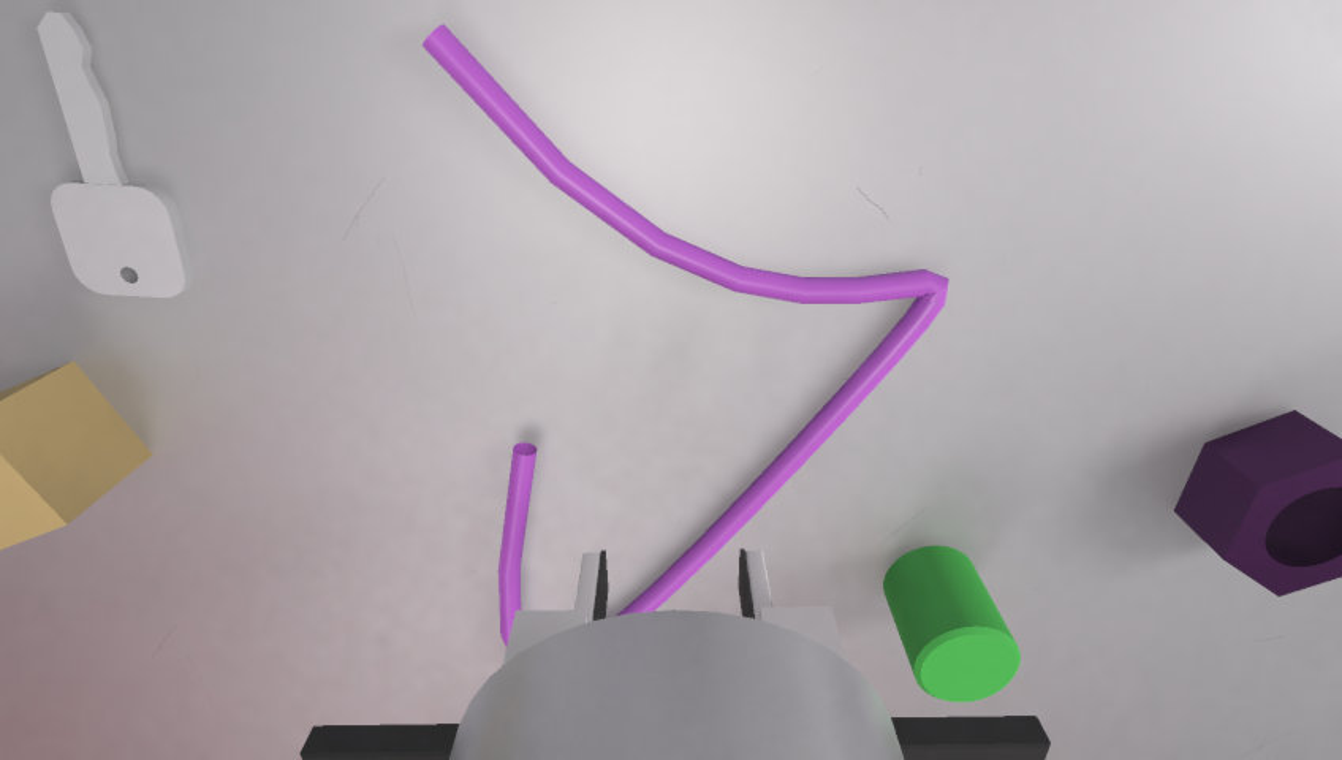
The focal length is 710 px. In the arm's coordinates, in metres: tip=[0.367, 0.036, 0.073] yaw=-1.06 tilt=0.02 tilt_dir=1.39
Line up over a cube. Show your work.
Cube: at (59, 452)
Going straight down, the gripper lands at: (674, 475)
Gap right in the image ≈ -0.146 m
Gap up in the image ≈ 0.020 m
Image right, in the arm's axes = (cos(yaw), sin(yaw)) = (cos(-1.06), sin(-1.06)) = (0.489, -0.872)
Image up, in the arm's axes = (-sin(yaw), cos(yaw)) = (0.872, 0.489)
Move = gap right × image right + gap up × image up = -0.146 × (0.489, -0.872) + 0.020 × (0.872, 0.489) = (-0.054, 0.137) m
Target = tip + move = (0.367, 0.036) + (-0.054, 0.137) = (0.313, 0.173) m
Distance to move = √((-0.054)² + 0.137²) = 0.147 m
Already lined up (within 0.02 m)? 0.147 ≥ 0.02, so no
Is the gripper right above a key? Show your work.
Key: at (105, 201)
Going straight down, the gripper lands at: (674, 475)
Gap right in the image ≈ -0.126 m
Gap up in the image ≈ 0.075 m
Image right, in the arm's axes = (cos(yaw), sin(yaw)) = (cos(-1.06), sin(-1.06)) = (0.489, -0.872)
Image up, in the arm's axes = (-sin(yaw), cos(yaw)) = (0.872, 0.489)
Move = gap right × image right + gap up × image up = -0.126 × (0.489, -0.872) + 0.075 × (0.872, 0.489) = (0.004, 0.147) m
Target = tip + move = (0.367, 0.036) + (0.004, 0.147) = (0.371, 0.183) m
Distance to move = √(0.004² + 0.147²) = 0.147 m
Lined up (within 0.02 m)? 0.147 ≥ 0.02, so no
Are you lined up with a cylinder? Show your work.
Cylinder: at (950, 626)
Going straight down, the gripper lands at: (674, 475)
Gap right in the image ≈ 0.069 m
Gap up in the image ≈ -0.025 m
Image right, in the arm's axes = (cos(yaw), sin(yaw)) = (cos(-1.06), sin(-1.06)) = (0.489, -0.872)
Image up, in the arm's axes = (-sin(yaw), cos(yaw)) = (0.872, 0.489)
Move = gap right × image right + gap up × image up = 0.069 × (0.489, -0.872) + (-0.025) × (0.872, 0.489) = (0.012, -0.072) m
Target = tip + move = (0.367, 0.036) + (0.012, -0.072) = (0.379, -0.036) m
Distance to move = √(0.012² + (-0.072)²) = 0.073 m
Lined up (within 0.02 m)? 0.073 ≥ 0.02, so no
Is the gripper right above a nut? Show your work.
Nut: at (1258, 488)
Going straight down, the gripper lands at: (674, 475)
Gap right in the image ≈ 0.141 m
Gap up in the image ≈ 0.009 m
Image right, in the arm's axes = (cos(yaw), sin(yaw)) = (cos(-1.06), sin(-1.06)) = (0.489, -0.872)
Image up, in the arm's axes = (-sin(yaw), cos(yaw)) = (0.872, 0.489)
Move = gap right × image right + gap up × image up = 0.141 × (0.489, -0.872) + 0.009 × (0.872, 0.489) = (0.077, -0.119) m
Target = tip + move = (0.367, 0.036) + (0.077, -0.119) = (0.444, -0.083) m
Distance to move = √(0.077² + (-0.119)²) = 0.142 m
Lined up (within 0.02 m)? 0.142 ≥ 0.02, so no
